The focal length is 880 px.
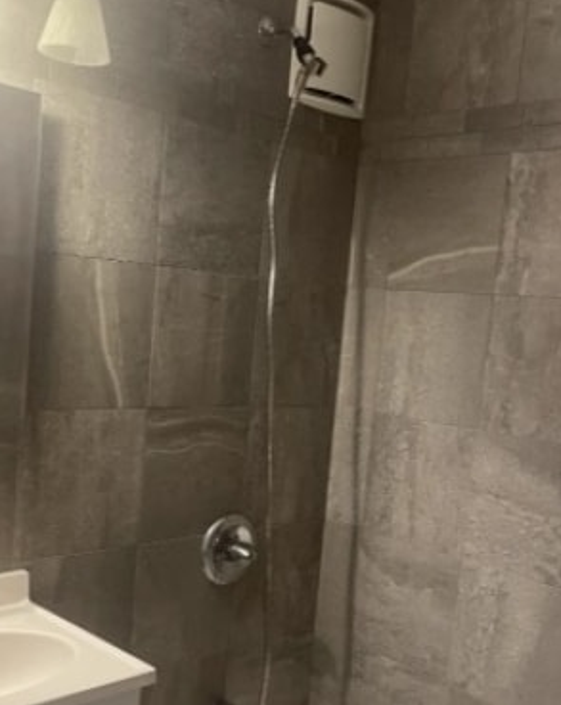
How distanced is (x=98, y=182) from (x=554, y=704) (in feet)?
4.94

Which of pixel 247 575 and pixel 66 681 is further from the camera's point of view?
pixel 247 575

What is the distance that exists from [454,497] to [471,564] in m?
0.16

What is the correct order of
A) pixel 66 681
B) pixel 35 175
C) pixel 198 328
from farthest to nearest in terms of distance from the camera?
1. pixel 198 328
2. pixel 35 175
3. pixel 66 681

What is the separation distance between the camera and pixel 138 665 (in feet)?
4.85

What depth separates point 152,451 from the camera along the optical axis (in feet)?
6.45

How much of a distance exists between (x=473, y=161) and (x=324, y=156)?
1.24 ft

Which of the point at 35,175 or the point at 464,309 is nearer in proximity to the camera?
the point at 35,175

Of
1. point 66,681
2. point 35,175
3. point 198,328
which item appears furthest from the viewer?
point 198,328

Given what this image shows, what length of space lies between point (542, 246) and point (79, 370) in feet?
3.47

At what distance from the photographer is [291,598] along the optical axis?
2344 mm

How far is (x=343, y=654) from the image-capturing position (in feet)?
7.72

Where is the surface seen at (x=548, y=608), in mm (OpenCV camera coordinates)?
(603, 575, 1950)

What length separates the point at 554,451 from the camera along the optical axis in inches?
76.9

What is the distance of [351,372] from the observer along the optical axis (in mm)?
2351

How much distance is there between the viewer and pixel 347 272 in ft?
7.77

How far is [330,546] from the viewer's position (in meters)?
2.39

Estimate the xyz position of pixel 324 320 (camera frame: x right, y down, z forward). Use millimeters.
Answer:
(116, -82, 2326)

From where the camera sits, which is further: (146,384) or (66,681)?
(146,384)

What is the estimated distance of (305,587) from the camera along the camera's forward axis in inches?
93.7

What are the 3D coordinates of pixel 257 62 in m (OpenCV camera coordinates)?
(-0.05, -0.67, 2.08)

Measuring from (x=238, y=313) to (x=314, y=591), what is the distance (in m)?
0.84

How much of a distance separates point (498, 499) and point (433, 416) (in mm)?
261
